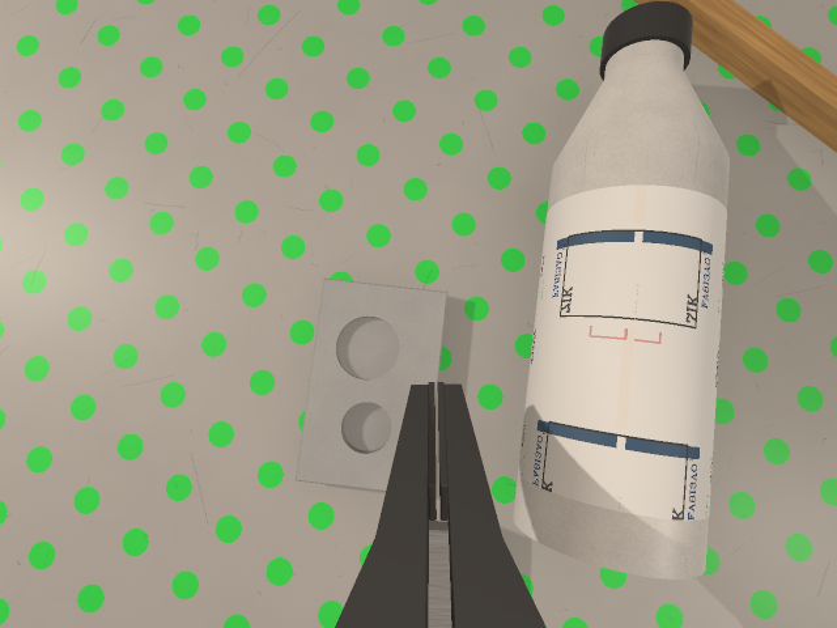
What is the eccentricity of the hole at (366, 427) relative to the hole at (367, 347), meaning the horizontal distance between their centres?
30 millimetres

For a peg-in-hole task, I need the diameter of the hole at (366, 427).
19 millimetres

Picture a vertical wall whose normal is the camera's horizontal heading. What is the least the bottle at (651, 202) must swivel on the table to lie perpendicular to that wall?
10 degrees

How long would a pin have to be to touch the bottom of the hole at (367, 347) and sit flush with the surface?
3 millimetres

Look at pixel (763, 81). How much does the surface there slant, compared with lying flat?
90 degrees

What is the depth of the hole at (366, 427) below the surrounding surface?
6 millimetres

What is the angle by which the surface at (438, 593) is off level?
0 degrees

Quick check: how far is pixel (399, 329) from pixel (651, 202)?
94 millimetres

